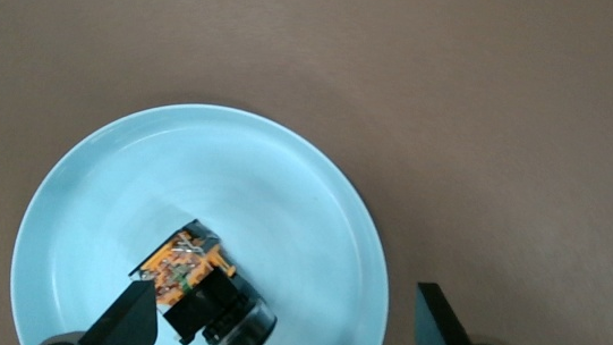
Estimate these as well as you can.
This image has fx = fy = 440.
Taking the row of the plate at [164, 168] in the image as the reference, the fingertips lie below it.
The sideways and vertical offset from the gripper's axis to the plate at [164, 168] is 2.6 inches left and 1.6 inches up.
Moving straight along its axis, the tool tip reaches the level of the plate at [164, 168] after 2.7 inches.
